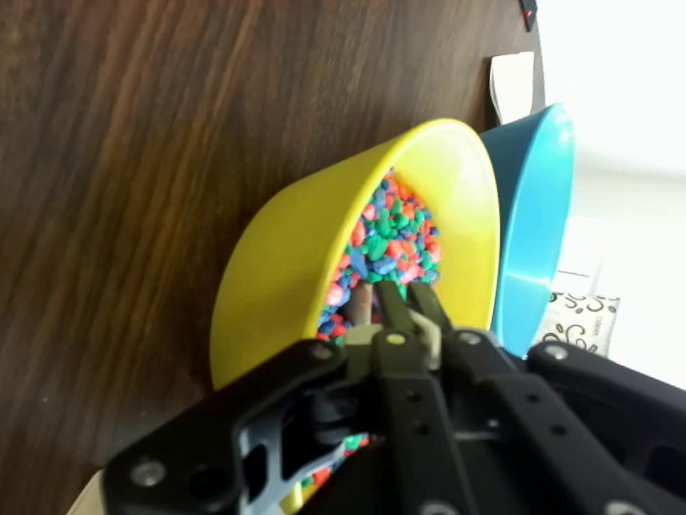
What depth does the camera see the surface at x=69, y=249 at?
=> It's roughly 5.7 in from the lens.
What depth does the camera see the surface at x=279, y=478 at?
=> It's roughly 4.2 in from the lens.
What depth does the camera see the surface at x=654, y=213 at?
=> It's roughly 62.6 in from the lens.
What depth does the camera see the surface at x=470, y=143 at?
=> It's roughly 8.4 in from the lens.
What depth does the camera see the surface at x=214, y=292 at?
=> It's roughly 7.8 in from the lens.
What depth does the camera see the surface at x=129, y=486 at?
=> It's roughly 3.1 in from the lens.
